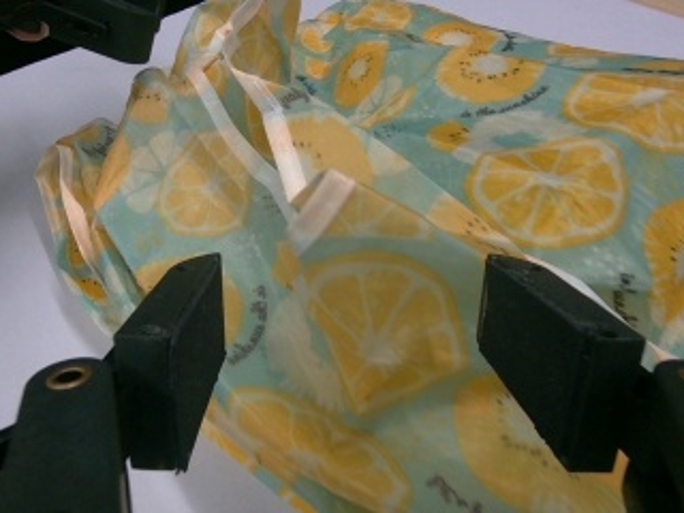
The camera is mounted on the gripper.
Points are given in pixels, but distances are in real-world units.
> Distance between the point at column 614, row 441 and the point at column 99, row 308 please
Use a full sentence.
distance from the point at column 614, row 441 to the point at column 99, row 308 is roughly 18.5 cm
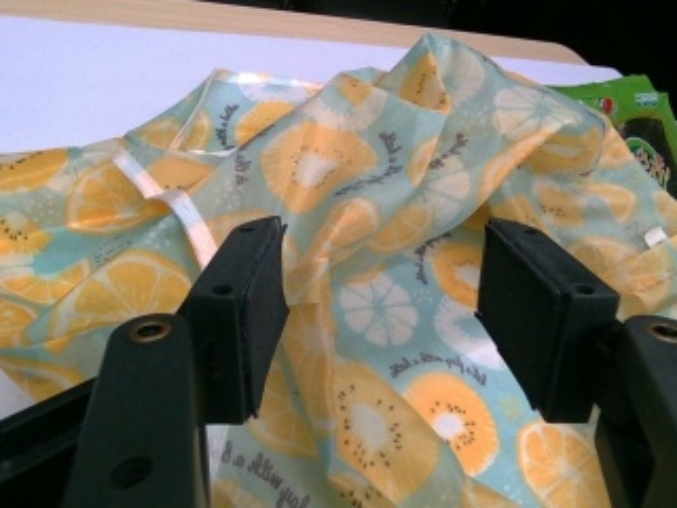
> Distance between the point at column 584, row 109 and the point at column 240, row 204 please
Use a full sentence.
distance from the point at column 584, row 109 to the point at column 240, row 204 is roughly 17.0 cm
